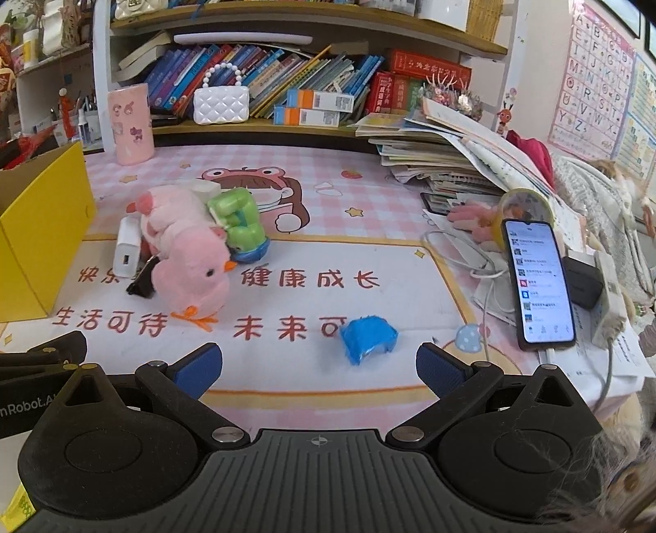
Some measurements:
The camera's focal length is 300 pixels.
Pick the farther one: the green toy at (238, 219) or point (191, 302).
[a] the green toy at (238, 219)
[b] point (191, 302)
[a] the green toy at (238, 219)
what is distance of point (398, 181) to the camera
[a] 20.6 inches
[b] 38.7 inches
[a] 20.6 inches
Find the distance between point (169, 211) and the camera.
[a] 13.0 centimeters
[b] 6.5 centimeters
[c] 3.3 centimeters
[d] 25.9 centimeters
[d] 25.9 centimeters
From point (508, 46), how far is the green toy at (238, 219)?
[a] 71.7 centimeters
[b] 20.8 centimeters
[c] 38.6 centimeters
[a] 71.7 centimeters
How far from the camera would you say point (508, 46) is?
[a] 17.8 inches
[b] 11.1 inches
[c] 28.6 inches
[a] 17.8 inches
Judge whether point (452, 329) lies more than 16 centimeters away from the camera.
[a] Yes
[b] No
[a] Yes
